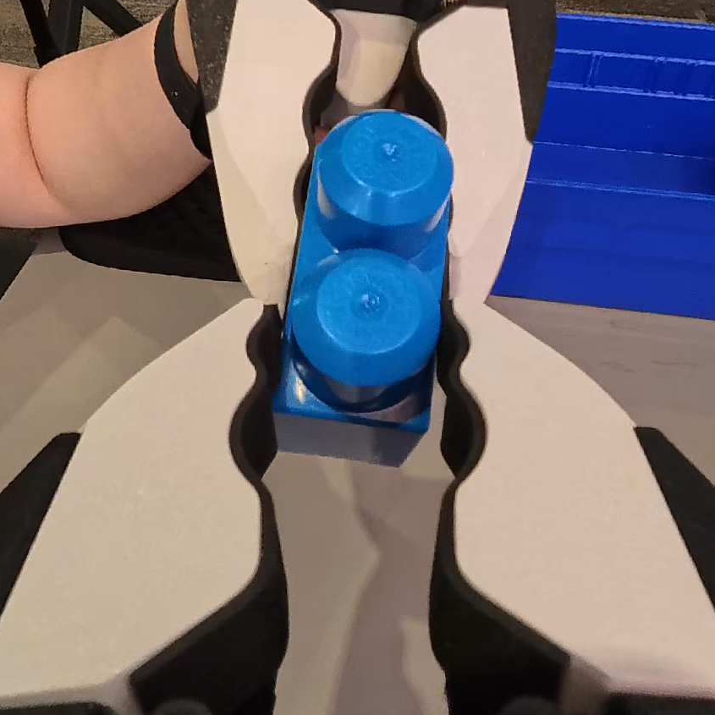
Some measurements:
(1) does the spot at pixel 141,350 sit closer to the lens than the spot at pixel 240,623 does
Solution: no
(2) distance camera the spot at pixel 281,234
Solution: 6.2 inches
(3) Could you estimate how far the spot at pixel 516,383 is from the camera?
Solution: 4.1 inches
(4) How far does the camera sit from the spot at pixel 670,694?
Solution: 2.5 inches
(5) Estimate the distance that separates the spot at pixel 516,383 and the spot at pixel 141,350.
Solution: 13.9 inches
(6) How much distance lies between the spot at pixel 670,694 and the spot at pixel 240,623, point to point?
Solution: 1.6 inches
